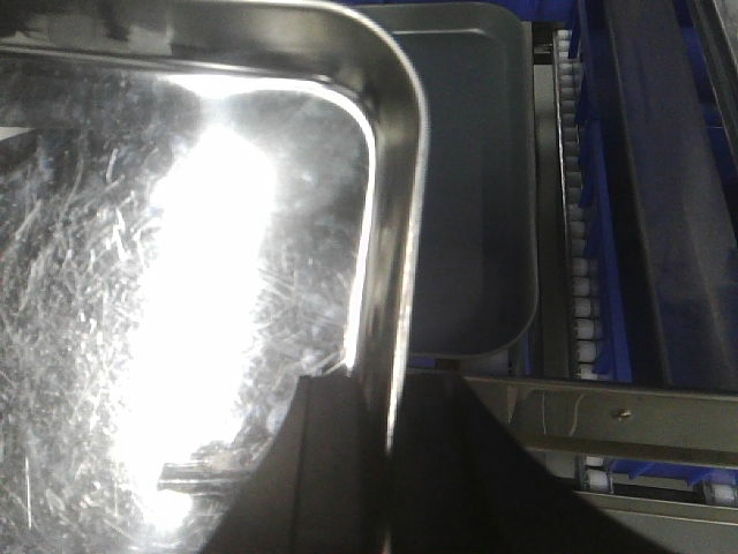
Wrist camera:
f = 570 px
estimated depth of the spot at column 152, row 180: 6.8 inches
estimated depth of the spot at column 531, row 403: 8.8 inches
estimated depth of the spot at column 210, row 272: 6.5 inches
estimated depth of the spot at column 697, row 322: 9.2 inches
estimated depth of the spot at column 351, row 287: 6.2 inches
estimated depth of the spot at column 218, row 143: 6.9 inches
